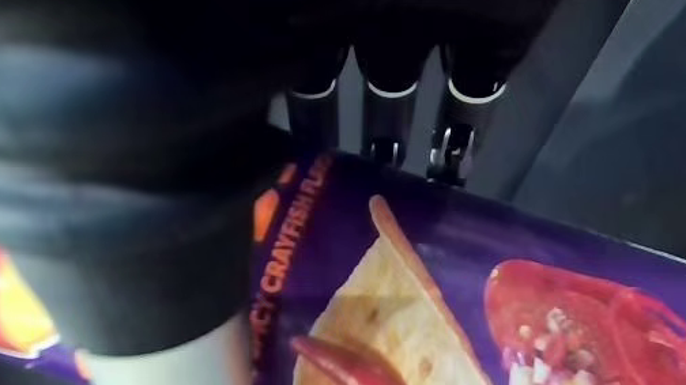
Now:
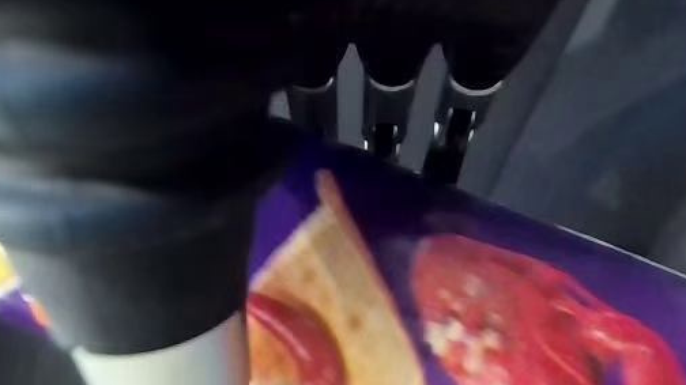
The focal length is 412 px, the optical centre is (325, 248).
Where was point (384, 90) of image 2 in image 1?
on the gripper
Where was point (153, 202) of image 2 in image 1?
on the gripper
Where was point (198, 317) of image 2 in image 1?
on the gripper
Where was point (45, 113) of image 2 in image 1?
on the gripper
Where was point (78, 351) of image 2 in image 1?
on the gripper
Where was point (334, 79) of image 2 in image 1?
on the gripper
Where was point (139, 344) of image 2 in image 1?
on the gripper
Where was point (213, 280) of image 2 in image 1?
on the gripper
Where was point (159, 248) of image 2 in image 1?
on the gripper
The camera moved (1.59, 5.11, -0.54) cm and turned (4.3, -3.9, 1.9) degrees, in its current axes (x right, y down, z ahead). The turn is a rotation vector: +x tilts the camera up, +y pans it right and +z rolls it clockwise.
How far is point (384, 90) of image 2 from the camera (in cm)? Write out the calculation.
Same point in image 1: it moves with the camera, so can't triangulate
Depth: about 10.9 cm
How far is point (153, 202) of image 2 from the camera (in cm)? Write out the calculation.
Same point in image 1: it moves with the camera, so can't triangulate
Depth: about 5.0 cm
